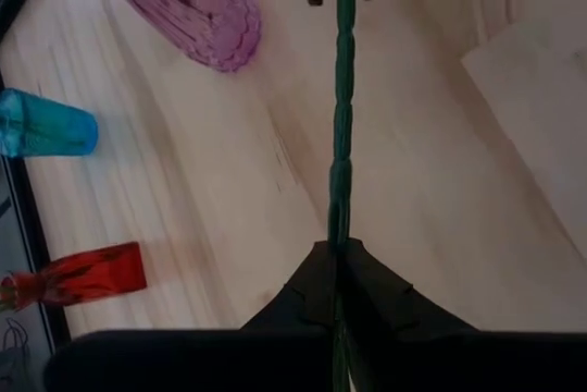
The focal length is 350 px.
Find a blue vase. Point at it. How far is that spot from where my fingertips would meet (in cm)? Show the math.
Where the fingertips would meet: at (343, 260), depth ≈ 11.0 cm
Blue vase: at (37, 126), depth ≈ 36.5 cm
Ahead = object depth − fingertip depth = 36.5 − 11.0 = 25.5 cm
Right of the fingertips ≈ -29.6 cm
Down from the fingertips ≈ -9.4 cm
Distance = √(ahead² + right² + down²) = √(25.5² + (-29.6)² + (-9.4)²) = 40.2 cm
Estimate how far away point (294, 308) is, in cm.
6.5
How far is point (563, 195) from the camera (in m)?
0.198
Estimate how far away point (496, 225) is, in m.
0.214
